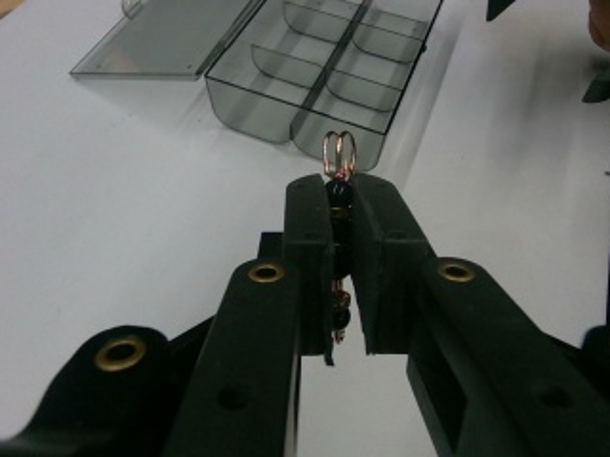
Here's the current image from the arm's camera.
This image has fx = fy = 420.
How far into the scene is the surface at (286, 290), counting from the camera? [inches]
2.9 inches.

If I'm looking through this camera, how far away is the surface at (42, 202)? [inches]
10.6 inches.

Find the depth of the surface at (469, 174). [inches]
11.4 inches.

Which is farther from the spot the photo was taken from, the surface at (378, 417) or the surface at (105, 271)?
The surface at (105, 271).

